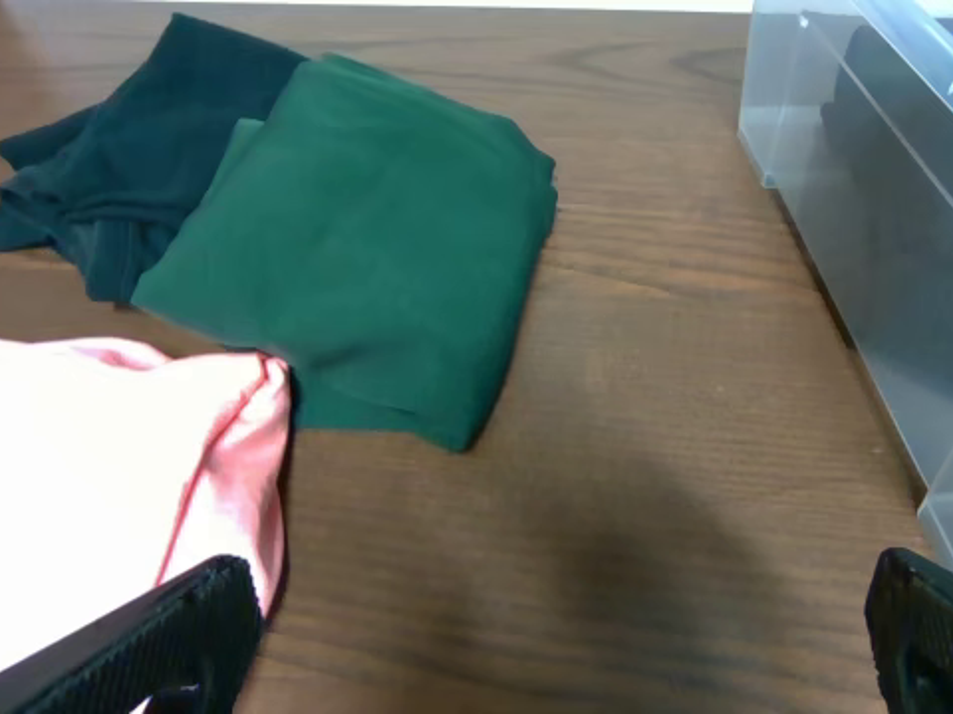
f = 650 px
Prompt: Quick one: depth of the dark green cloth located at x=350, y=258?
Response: 23.8 cm

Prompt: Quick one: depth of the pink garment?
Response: 20.1 cm

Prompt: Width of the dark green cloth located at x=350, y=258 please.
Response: 12.4 cm

